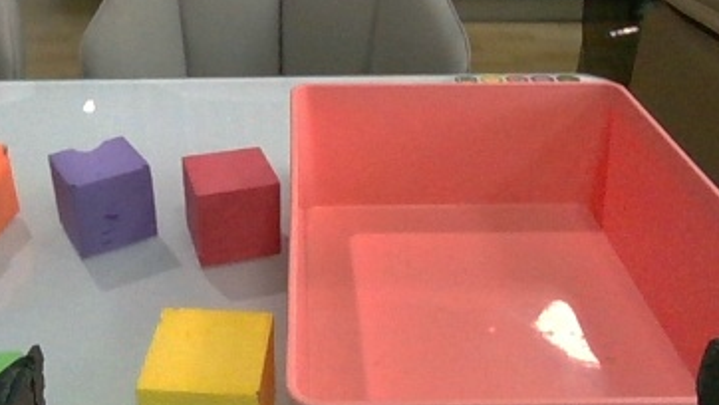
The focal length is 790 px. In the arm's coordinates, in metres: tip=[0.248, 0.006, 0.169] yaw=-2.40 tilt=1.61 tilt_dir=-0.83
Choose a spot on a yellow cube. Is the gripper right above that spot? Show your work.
Yellow cube: at (205, 388)
Going straight down, the gripper lands: below the image
Error right in the image ≈ -0.047 m
Error up in the image ≈ 0.210 m
Image right, in the arm's axes = (cos(yaw), sin(yaw)) = (cos(-2.40), sin(-2.40)) = (-0.737, -0.675)
Image up, in the arm's axes = (-sin(yaw), cos(yaw)) = (0.675, -0.737)
Move = error right × image right + error up × image up = -0.047 × (-0.737, -0.675) + 0.210 × (0.675, -0.737) = (0.176, -0.123) m
Target = tip + move = (0.248, 0.006) + (0.176, -0.123) = (0.424, -0.117) m
Distance to move = √(0.176² + (-0.123)²) = 0.215 m
Lined up (within 0.02 m)? 0.215 ≥ 0.02, so no
